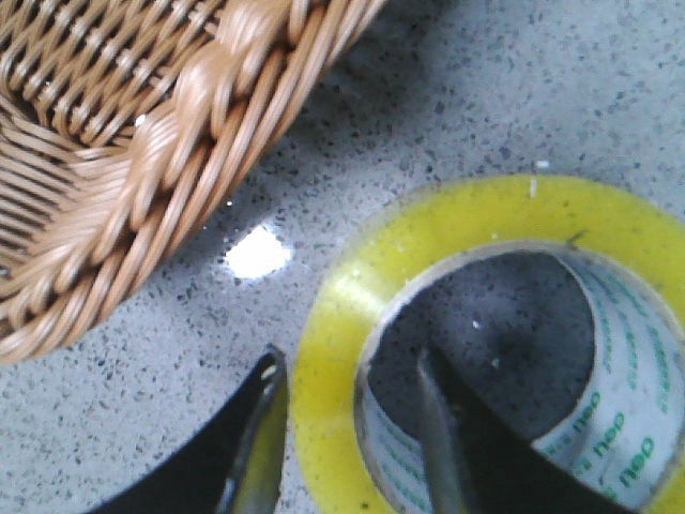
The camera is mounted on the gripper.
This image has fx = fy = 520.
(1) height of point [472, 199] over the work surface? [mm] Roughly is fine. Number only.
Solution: 48
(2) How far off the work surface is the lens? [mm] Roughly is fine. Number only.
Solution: 169
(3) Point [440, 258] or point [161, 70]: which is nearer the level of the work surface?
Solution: point [161, 70]
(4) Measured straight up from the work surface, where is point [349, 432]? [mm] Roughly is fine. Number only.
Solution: 48
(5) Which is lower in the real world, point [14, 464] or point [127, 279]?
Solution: point [14, 464]
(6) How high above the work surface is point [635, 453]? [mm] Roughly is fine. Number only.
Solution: 35
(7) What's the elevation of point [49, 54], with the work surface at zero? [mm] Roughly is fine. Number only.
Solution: 16
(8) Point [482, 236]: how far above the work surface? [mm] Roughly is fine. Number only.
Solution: 48
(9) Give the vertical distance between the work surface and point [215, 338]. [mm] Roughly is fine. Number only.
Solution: 0
